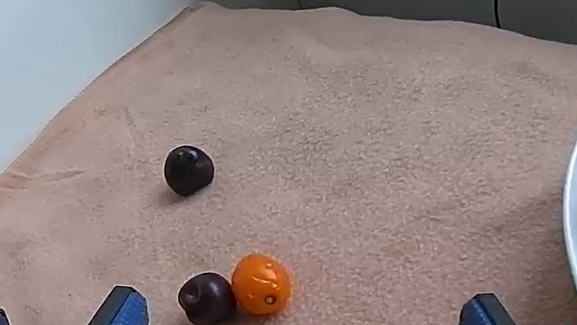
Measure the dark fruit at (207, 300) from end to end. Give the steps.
Physical size: about 2.3 cm
Opposite edges: (196, 275), (218, 324)
Size in pixels = sqrt((218 - 196)^2 + (324 - 275)^2) = 54 px
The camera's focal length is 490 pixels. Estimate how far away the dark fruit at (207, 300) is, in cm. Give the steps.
Depth = focal length * physical size / size in pixels = 490 * 2.3 / 54 = 20.9 cm
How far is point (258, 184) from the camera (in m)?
0.26
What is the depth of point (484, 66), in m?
0.26
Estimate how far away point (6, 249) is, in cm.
29.5
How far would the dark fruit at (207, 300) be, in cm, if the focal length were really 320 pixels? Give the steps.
Depth = focal length * physical size / size in pixels = 320 * 2.3 / 54 = 13.6 cm
